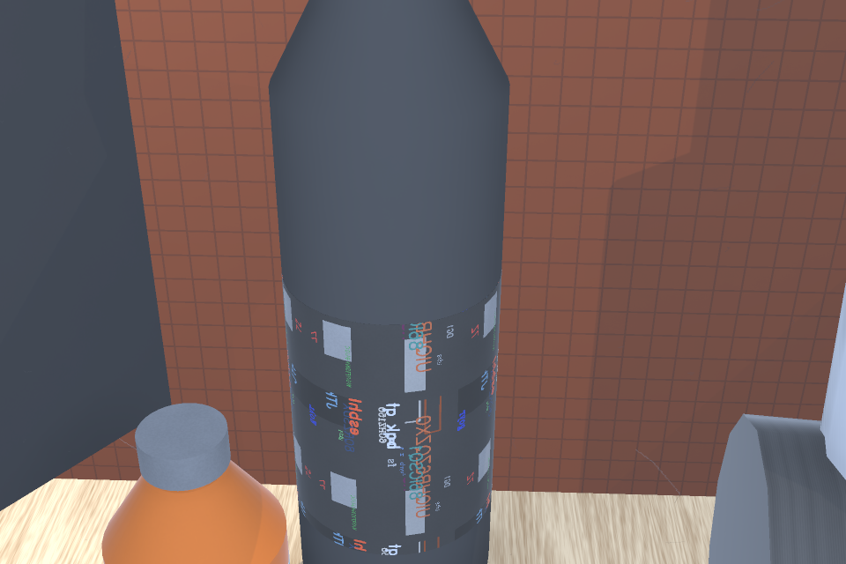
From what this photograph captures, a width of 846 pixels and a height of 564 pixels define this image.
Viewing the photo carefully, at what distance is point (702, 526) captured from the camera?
1.762ft

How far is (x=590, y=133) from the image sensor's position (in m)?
0.544

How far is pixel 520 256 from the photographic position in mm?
580

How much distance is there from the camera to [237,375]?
2.056 feet

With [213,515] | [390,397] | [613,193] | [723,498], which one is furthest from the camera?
[613,193]

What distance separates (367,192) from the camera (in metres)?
0.379

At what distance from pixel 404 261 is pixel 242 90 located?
188 millimetres

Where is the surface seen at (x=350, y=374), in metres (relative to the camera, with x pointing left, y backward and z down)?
(0.028, -0.420, 0.035)

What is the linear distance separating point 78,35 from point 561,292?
1.021 feet

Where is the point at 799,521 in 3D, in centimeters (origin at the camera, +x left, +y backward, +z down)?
(-9.1, -26.6, 5.8)

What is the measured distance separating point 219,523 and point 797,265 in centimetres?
34.9

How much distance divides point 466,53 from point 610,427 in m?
0.319

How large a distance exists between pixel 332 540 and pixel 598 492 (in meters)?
0.238

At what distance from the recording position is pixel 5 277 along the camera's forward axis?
362 mm

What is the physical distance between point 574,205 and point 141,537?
0.951ft

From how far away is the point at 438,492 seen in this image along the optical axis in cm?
45.2

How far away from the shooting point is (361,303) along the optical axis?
40.2 centimetres

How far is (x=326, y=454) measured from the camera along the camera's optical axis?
448 millimetres

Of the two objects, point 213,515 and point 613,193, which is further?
point 613,193

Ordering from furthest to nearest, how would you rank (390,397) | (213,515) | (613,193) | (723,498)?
(613,193) → (390,397) → (213,515) → (723,498)

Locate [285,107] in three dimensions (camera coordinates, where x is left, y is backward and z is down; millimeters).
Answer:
(48, -382, -60)

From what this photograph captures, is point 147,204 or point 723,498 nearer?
point 723,498

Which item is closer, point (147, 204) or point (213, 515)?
point (213, 515)
